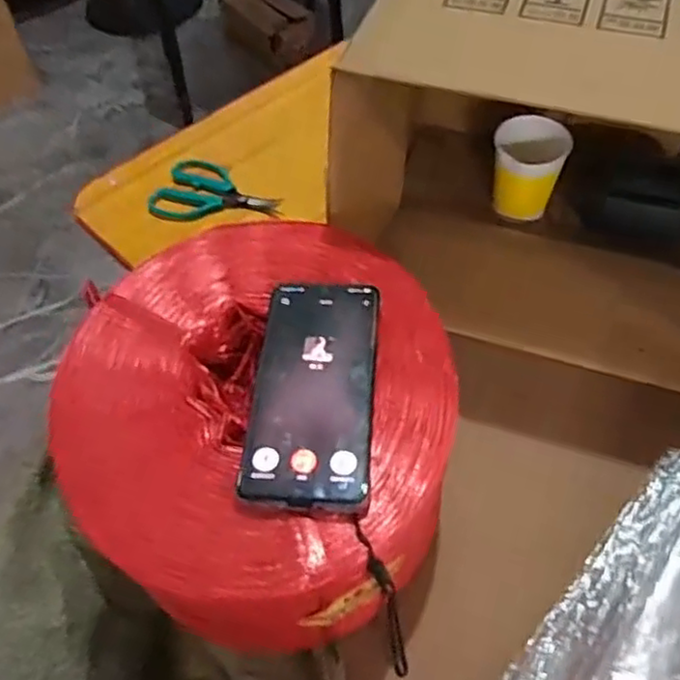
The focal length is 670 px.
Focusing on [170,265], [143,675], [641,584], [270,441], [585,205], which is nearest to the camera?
[270,441]

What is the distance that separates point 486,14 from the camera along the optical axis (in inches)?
18.70

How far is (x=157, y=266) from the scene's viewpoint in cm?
51.8

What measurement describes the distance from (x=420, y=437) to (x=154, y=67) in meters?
2.43

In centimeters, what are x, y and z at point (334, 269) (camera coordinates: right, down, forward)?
(-0.4, -5.3, 50.2)

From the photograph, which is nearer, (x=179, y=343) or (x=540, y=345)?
(x=179, y=343)

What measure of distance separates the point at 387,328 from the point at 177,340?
5.84 inches

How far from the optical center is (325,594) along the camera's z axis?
380 millimetres

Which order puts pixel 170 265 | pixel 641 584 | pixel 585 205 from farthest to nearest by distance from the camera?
pixel 585 205 → pixel 170 265 → pixel 641 584

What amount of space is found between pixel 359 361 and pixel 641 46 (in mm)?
284

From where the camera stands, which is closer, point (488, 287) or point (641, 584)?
point (641, 584)

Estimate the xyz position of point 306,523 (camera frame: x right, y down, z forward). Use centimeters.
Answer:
(-1.9, 10.4, 38.0)

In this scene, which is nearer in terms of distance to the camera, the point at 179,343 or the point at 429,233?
the point at 179,343

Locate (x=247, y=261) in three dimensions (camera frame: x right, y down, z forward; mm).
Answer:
(-70, -60, 509)

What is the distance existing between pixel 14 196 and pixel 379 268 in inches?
76.67

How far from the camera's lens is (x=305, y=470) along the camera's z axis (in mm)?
392

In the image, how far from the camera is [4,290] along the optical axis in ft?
5.46

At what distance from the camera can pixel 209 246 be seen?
0.52m

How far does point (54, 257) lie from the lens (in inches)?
69.37

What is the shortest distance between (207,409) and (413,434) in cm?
13.4

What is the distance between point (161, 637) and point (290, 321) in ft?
1.09

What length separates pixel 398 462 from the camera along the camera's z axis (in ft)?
1.33

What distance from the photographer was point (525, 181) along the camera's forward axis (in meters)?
0.65
